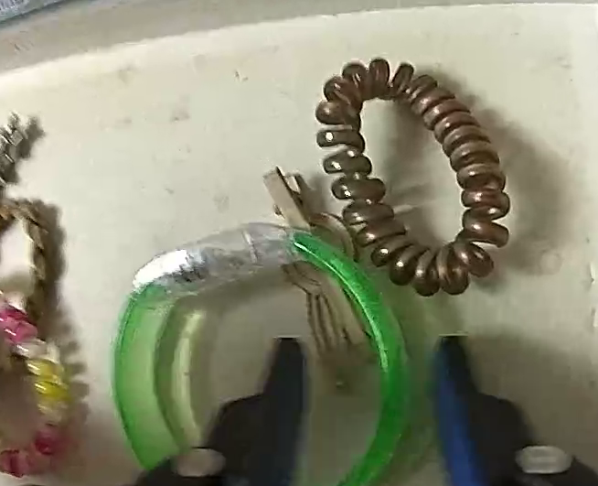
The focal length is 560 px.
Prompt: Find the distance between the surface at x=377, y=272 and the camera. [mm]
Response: 135

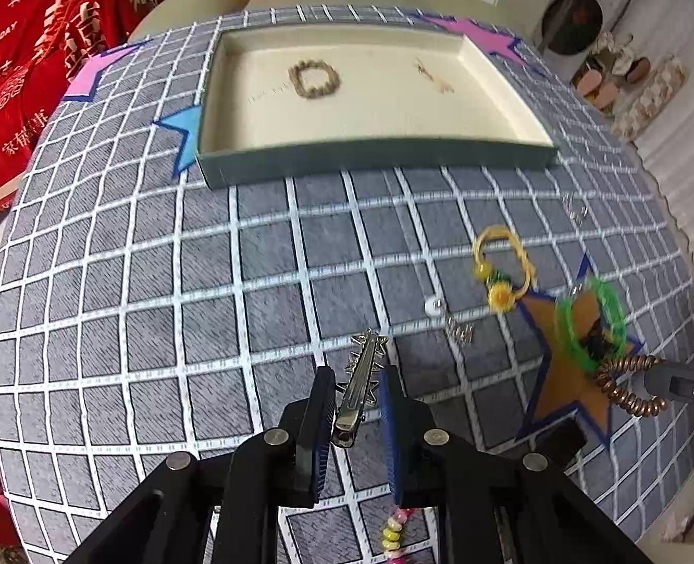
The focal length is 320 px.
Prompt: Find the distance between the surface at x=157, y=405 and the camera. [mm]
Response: 147

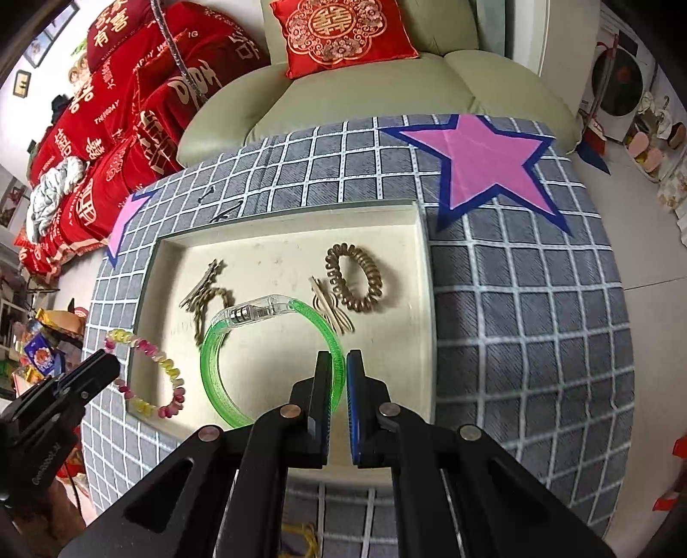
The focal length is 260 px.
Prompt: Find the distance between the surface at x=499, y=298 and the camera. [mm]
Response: 185

